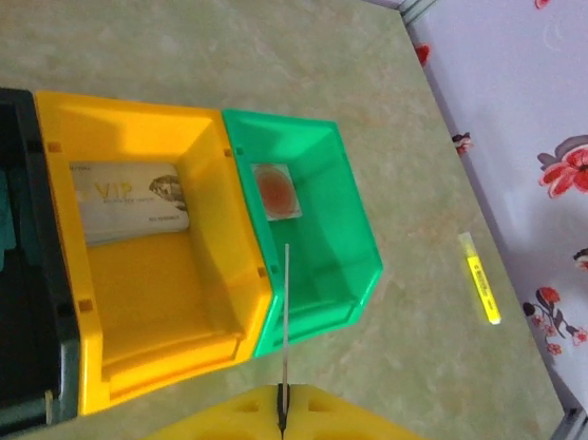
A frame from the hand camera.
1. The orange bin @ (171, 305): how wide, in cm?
11.9 centimetres
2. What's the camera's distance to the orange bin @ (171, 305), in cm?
31.3 centimetres
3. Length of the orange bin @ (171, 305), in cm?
18.1 centimetres
